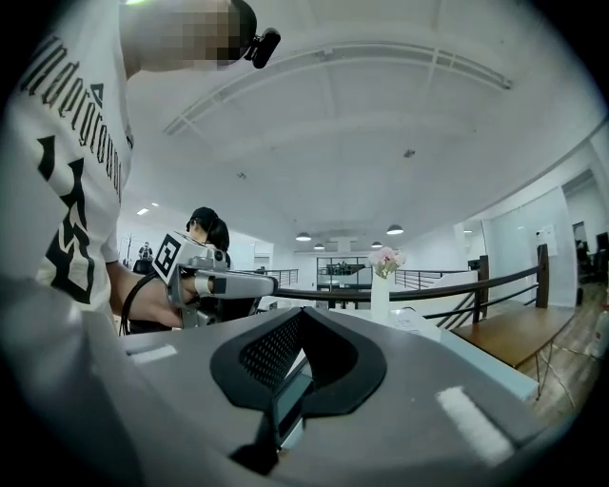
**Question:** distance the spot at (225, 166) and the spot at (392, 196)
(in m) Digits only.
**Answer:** 4.990

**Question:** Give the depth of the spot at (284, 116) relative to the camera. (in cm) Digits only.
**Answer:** 200.1

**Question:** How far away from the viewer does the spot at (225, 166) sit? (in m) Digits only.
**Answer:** 2.966

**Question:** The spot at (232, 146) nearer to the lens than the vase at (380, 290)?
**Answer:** no

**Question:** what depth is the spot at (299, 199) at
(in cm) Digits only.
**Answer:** 474.1

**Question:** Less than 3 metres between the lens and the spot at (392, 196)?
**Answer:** no

